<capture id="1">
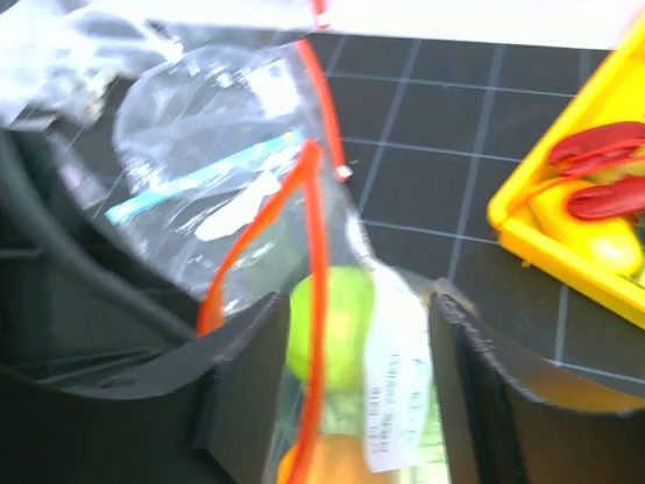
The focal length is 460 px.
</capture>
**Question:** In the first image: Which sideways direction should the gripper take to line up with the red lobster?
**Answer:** right

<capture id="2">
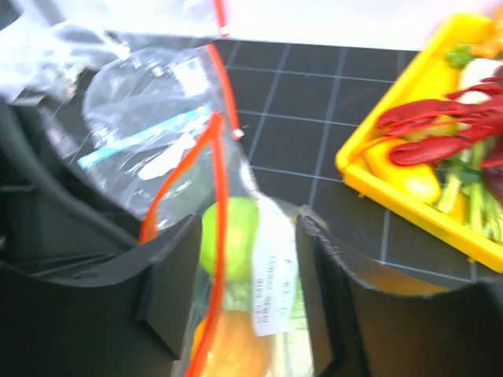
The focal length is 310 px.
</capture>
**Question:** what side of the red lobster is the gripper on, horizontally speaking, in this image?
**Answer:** left

